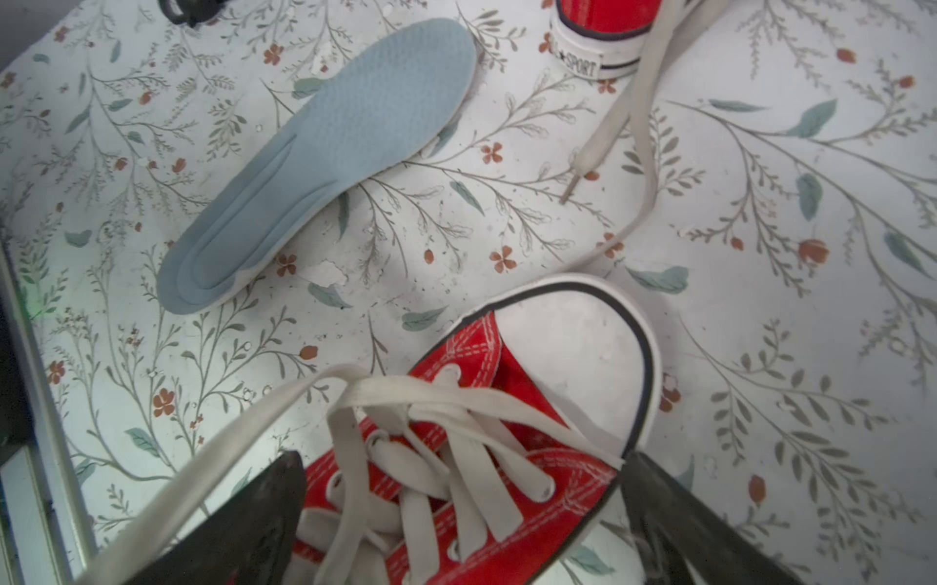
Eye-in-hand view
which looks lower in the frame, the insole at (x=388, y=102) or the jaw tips The jaw tips
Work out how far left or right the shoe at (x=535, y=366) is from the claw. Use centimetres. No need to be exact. Right by 3 centimetres
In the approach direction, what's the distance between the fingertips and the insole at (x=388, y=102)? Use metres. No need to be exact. Approximately 0.18 metres
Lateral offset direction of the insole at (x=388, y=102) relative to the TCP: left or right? Left
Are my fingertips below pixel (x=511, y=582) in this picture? No
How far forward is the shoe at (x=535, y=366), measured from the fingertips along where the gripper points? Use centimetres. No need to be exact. Approximately 7 centimetres
